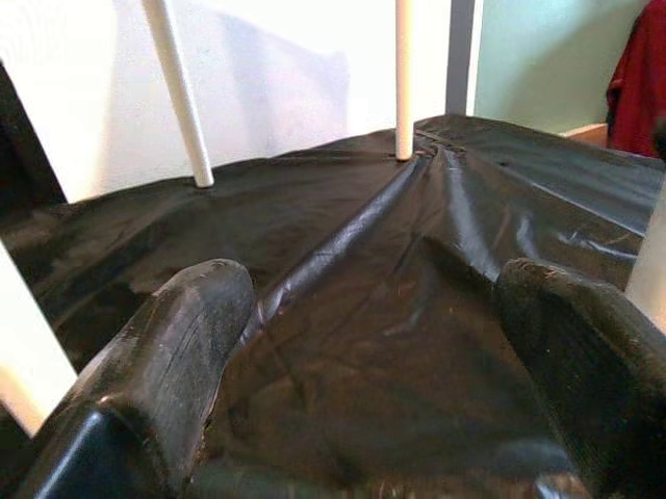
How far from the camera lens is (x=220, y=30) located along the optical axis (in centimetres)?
69.3

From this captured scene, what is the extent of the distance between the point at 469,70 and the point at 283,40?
17.89 inches

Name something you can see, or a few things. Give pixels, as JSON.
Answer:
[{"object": "red garment", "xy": [637, 84]}]

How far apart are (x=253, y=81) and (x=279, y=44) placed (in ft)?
0.264

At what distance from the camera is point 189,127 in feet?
1.991

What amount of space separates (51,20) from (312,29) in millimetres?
404

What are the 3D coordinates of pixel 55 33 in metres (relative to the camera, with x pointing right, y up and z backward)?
(-0.397, 0.301, -0.599)

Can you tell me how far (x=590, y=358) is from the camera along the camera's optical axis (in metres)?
0.068

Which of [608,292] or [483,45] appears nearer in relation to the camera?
[608,292]

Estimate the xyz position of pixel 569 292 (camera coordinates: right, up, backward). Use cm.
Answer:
(4.1, -0.8, -7.5)

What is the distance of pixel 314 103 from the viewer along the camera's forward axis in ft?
2.714

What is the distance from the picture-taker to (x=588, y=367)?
6.9 cm

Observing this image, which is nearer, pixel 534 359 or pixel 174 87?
pixel 534 359

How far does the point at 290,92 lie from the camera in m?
0.795

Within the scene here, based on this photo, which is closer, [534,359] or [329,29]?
[534,359]

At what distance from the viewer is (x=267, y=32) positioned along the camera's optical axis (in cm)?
73.3

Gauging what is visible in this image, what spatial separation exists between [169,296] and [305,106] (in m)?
0.799

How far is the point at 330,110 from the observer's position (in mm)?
849
